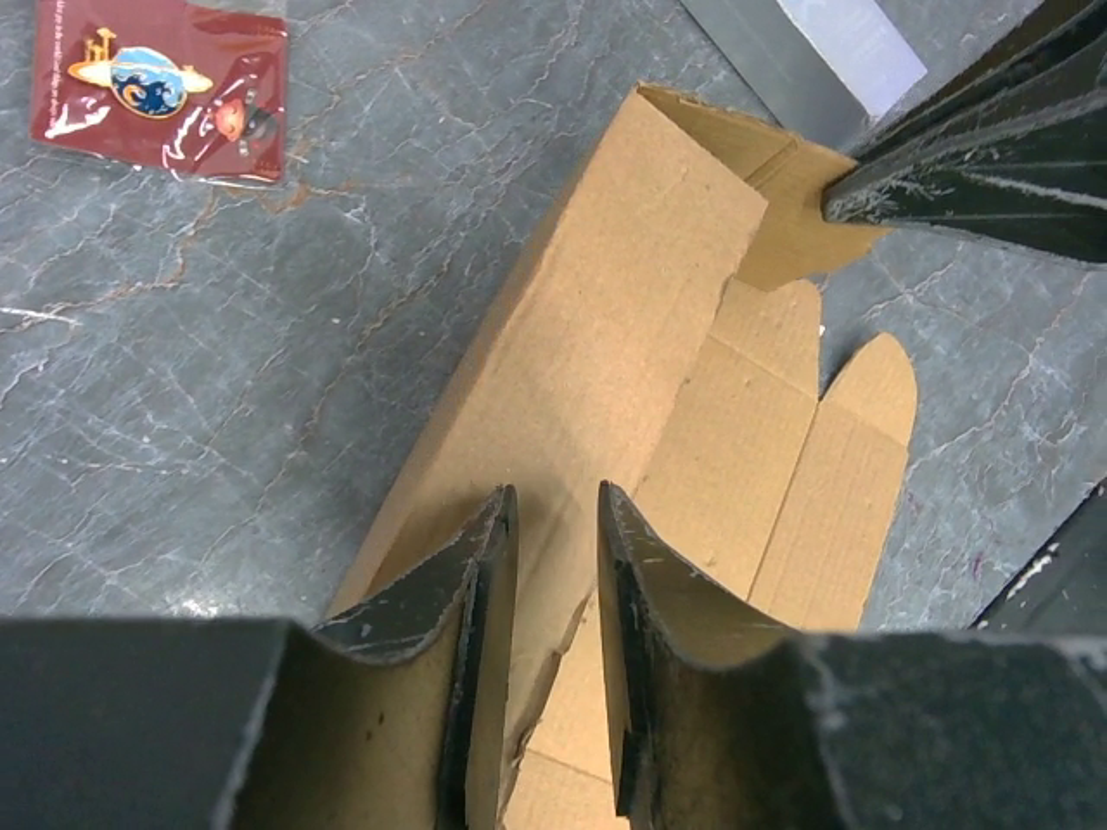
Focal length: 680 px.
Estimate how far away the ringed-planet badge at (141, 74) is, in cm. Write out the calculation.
Physical size ≈ 2.0 cm
Edges: (127, 107), (152, 50)
Size in the image = √((152 - 127)² + (107 - 50)²) = 62 px
Distance = focal length · physical size / size in the image = 680 · 2.0 / 62 = 21.9 cm
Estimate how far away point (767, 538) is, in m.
0.27
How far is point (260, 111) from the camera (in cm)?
22.9
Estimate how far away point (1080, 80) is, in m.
0.15
